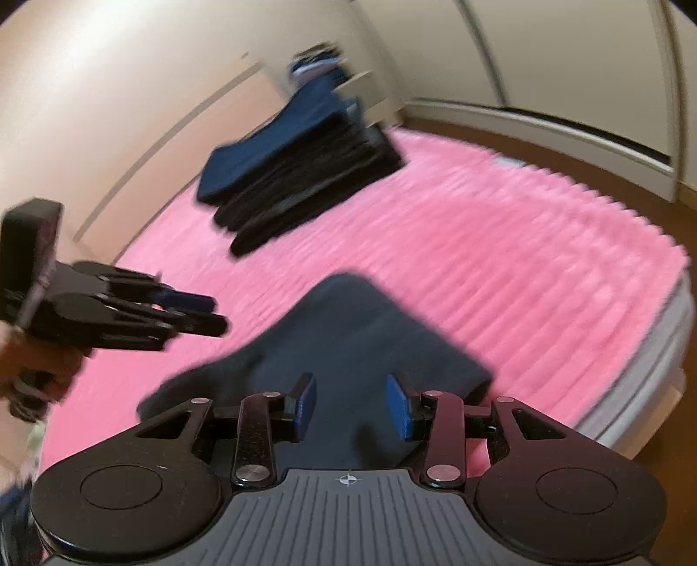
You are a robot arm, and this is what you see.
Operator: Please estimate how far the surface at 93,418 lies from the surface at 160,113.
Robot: 168.8 cm.
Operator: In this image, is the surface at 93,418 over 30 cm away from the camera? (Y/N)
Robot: Y.
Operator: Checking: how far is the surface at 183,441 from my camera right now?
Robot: 6.3 cm.
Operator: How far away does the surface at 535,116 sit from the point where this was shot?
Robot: 112.8 cm.
